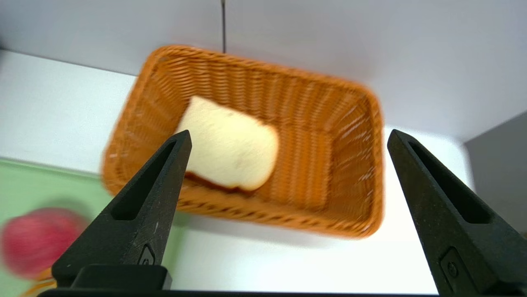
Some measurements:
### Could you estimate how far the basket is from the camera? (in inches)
~14.2 inches

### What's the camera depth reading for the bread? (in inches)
~13.6 inches

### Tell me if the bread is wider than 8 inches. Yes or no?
no

